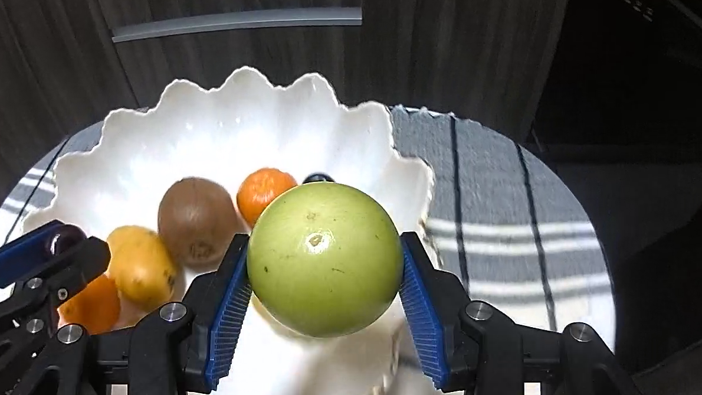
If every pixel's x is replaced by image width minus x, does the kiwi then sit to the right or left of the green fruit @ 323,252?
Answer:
right
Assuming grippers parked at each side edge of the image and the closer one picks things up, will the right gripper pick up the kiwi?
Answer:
no
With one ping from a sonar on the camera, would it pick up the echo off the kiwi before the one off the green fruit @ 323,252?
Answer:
no
